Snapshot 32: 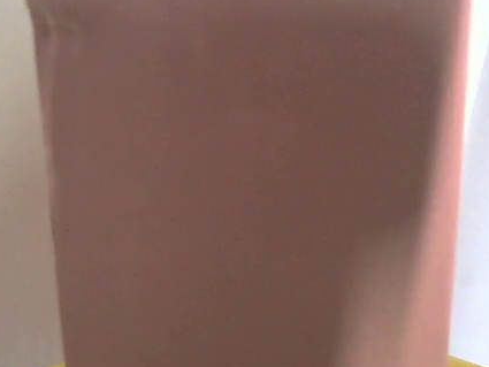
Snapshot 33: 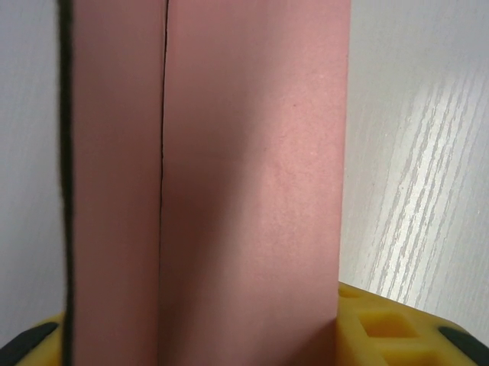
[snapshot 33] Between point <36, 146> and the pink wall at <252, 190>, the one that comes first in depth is the pink wall at <252, 190>.
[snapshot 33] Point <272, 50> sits 3in from the camera.
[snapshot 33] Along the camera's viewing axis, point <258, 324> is 3in out.
